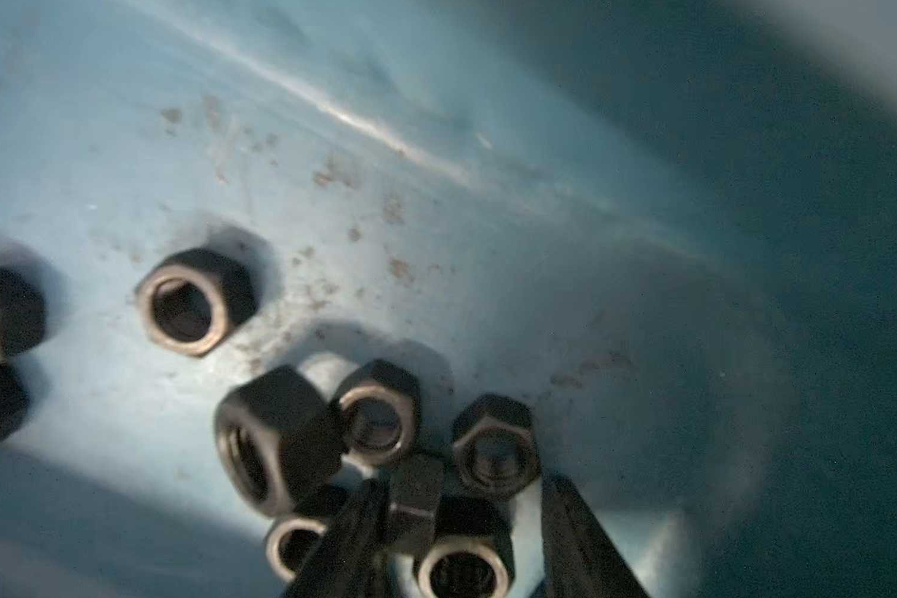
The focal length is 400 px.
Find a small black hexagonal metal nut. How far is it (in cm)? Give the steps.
Position in the image: (278, 434)
Opposite edges: (232, 390), (317, 488)
Apparent size = sqrt((317 - 232)**2 + (488 - 390)**2) = 130 px
Real size ~ 2.4 cm
Distance = focal length * real size / apparent size = 400 * 2.4 / 130 = 7.4 cm
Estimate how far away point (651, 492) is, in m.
0.092
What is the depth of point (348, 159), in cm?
7.8
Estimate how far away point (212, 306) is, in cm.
7.7
